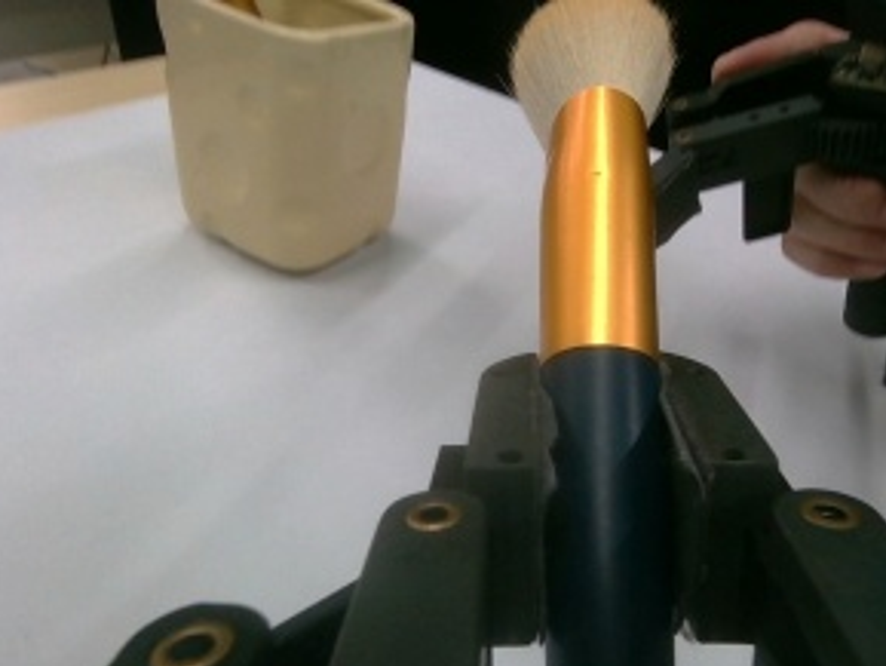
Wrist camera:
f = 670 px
| gripper opening for the gold ferrule seen at 596,219 | 1.6 centimetres |
| proximity winner the gold ferrule seen at 596,219 vs the cup | The gold ferrule |
